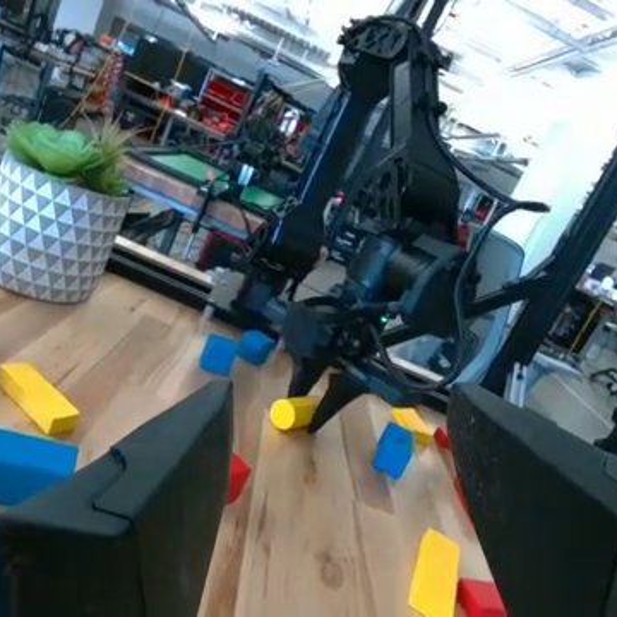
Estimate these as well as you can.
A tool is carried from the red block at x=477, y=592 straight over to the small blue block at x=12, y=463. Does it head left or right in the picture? Left.
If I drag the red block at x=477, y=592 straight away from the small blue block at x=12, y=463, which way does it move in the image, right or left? Right.
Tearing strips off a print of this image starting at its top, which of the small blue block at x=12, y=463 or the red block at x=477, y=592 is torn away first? The small blue block.
